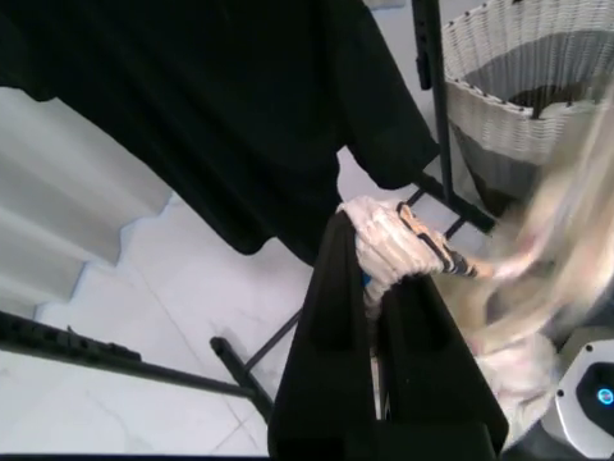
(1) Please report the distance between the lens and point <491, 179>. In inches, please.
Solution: Point <491, 179> lies at roughly 35.0 in from the camera.
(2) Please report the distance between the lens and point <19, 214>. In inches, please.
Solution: Point <19, 214> lies at roughly 43.2 in from the camera.
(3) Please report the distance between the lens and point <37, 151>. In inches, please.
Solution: Point <37, 151> lies at roughly 43.0 in from the camera.
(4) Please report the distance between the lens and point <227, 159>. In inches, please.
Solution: Point <227, 159> lies at roughly 19.5 in from the camera.
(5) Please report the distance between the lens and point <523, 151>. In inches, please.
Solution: Point <523, 151> lies at roughly 28.4 in from the camera.
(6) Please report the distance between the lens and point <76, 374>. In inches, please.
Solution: Point <76, 374> lies at roughly 47.6 in from the camera.
